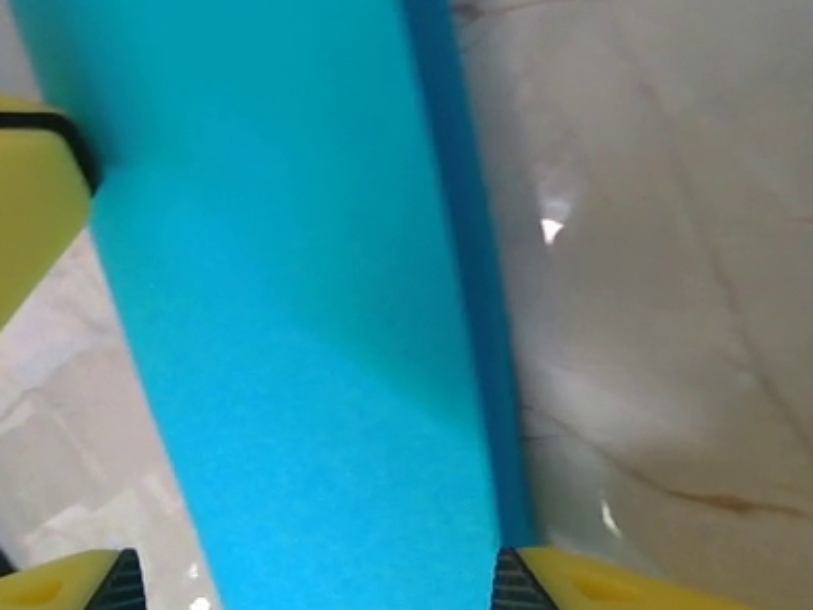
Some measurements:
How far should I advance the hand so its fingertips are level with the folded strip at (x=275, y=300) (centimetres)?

3.3 centimetres.

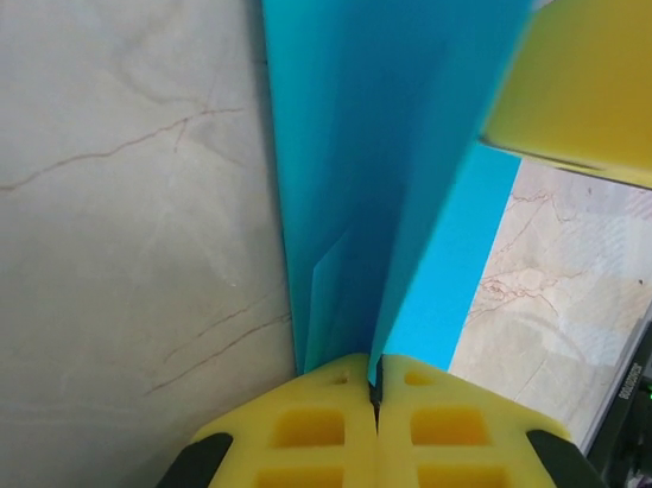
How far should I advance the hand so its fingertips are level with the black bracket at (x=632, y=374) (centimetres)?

18.6 centimetres.

